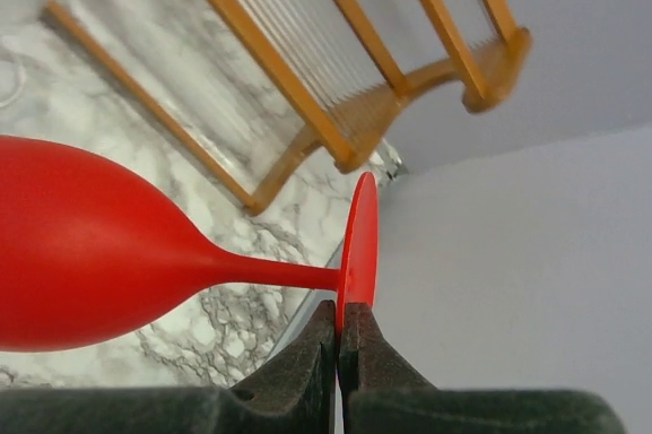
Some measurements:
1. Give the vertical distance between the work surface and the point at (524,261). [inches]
10.0 inches.
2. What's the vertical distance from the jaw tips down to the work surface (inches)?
14.2 inches.
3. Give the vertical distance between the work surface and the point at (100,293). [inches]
12.5 inches.
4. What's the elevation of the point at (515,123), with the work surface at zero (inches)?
7.9 inches.
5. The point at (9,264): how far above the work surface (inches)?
12.2 inches.
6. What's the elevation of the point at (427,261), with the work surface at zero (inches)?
4.8 inches.
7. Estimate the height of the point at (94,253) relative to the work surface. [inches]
12.6 inches.
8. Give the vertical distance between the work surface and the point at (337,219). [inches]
0.0 inches.
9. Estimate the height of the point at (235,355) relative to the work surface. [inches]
0.0 inches.
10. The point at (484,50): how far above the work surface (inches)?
10.6 inches.
